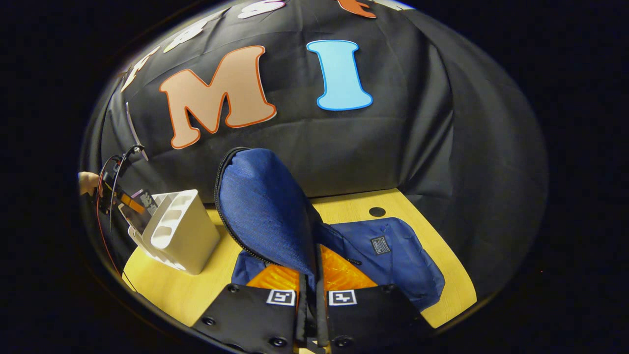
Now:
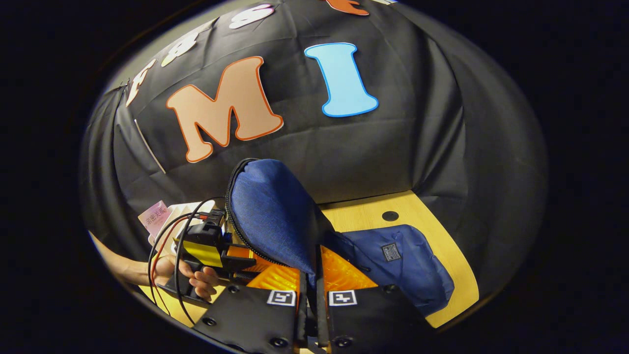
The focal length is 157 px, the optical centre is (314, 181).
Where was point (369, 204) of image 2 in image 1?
[356, 200]
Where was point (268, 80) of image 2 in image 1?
[266, 70]
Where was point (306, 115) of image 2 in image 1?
[300, 106]
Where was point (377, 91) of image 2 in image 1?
[372, 89]
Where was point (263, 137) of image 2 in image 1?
[253, 126]
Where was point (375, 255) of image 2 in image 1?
[365, 248]
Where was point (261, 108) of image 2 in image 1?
[255, 96]
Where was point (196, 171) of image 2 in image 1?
[180, 158]
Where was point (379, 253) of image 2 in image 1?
[368, 247]
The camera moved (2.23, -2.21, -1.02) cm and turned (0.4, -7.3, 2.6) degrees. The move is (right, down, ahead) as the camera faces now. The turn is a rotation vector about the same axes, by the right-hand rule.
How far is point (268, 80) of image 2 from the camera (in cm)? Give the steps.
Same point in image 1: (266, 70)
Lens distortion: too large to triangulate
Estimated depth ≈ 33.4 cm
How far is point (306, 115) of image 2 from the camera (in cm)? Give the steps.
Same point in image 1: (300, 106)
Lens distortion: too large to triangulate
Estimated depth ≈ 39.6 cm
